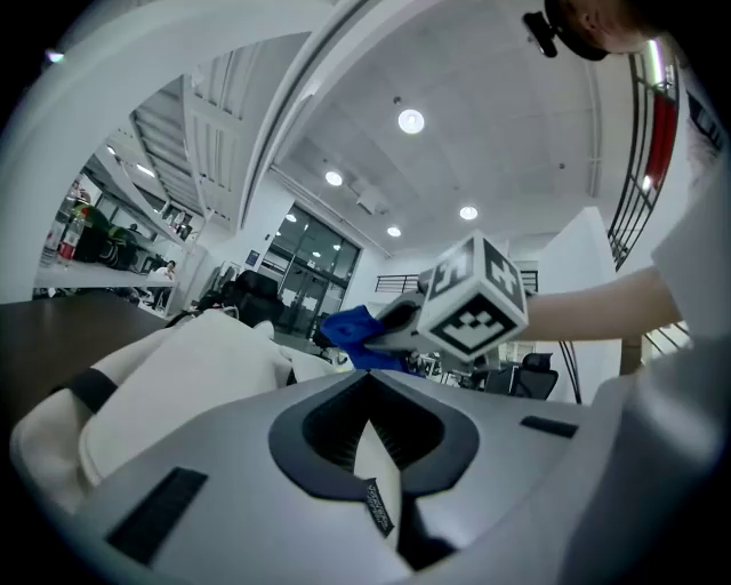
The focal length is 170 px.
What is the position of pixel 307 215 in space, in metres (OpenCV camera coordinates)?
(-2.178, -2.692, 6.053)

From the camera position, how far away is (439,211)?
5.603m

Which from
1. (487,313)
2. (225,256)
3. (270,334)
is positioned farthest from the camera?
(225,256)

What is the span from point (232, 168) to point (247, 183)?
1.545 feet

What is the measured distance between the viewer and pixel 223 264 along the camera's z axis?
3.999 meters

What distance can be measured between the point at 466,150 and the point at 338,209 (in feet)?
15.318

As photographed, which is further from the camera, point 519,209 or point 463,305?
point 519,209

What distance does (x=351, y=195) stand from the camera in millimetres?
5820

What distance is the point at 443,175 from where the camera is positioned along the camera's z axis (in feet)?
14.255

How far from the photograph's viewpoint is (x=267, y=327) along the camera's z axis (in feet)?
3.067

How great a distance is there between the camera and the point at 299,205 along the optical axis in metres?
5.672

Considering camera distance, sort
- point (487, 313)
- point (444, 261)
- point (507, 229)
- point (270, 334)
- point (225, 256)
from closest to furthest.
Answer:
point (487, 313), point (444, 261), point (270, 334), point (225, 256), point (507, 229)

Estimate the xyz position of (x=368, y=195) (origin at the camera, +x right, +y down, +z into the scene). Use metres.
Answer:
(0.091, -3.029, 5.359)

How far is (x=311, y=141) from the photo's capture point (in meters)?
4.349

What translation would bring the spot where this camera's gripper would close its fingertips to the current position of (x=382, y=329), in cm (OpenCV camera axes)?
(1.5, 0.6, 12.4)

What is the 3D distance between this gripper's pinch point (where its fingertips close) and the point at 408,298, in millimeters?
138

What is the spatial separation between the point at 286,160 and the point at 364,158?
2741 mm

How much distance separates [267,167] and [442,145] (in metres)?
5.164

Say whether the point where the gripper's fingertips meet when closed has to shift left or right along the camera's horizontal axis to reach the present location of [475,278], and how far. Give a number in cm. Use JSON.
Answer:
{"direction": "right", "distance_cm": 6.2}

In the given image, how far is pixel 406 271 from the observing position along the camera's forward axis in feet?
23.023

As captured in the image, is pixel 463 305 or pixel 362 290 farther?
pixel 362 290

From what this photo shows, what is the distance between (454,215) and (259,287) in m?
6.317

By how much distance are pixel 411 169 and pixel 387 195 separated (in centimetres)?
136.2

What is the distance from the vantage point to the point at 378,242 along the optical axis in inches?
311.07

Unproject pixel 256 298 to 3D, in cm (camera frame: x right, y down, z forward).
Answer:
(-85.4, 9.5, 121.7)

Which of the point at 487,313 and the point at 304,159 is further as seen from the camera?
the point at 304,159

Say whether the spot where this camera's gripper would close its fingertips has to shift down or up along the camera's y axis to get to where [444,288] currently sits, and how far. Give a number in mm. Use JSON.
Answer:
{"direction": "up", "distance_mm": 52}
